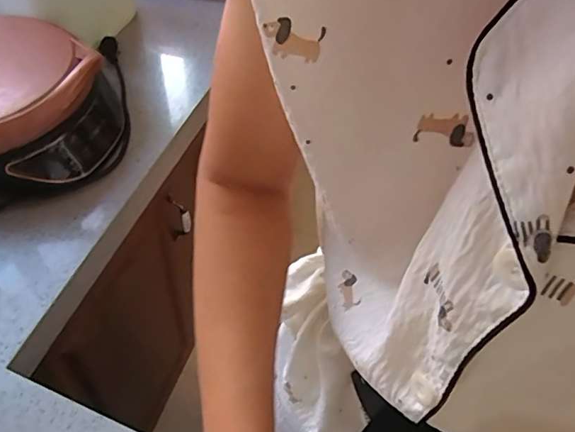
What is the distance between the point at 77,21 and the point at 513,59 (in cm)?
84.5

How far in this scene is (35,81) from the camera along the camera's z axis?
0.622 m

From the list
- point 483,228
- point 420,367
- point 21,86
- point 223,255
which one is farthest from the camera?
point 21,86

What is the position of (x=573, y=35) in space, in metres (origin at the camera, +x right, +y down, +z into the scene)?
(0.088, -0.057, 0.163)

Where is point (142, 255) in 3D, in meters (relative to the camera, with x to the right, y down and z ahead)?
(-0.258, 0.070, 0.836)

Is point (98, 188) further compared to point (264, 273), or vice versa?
point (98, 188)

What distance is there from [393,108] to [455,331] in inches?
3.97

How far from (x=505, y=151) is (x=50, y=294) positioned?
0.542 metres

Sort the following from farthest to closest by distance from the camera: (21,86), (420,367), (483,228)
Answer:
(21,86) > (420,367) > (483,228)

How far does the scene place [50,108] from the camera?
1.887 feet

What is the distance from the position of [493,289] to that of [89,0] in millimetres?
860

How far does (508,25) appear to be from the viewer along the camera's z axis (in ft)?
0.579

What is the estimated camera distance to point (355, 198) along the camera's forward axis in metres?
0.258

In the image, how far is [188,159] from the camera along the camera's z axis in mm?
861

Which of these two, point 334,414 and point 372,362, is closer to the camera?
point 372,362

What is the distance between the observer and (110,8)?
0.872m

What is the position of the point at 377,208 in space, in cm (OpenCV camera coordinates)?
(4.5, -0.4, 25.9)

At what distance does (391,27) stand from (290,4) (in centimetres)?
4.3

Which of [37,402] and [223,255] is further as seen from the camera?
[37,402]

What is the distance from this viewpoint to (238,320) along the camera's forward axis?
32.5 cm

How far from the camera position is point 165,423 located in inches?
47.81

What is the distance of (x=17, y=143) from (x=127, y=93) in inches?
10.43

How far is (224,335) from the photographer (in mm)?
322
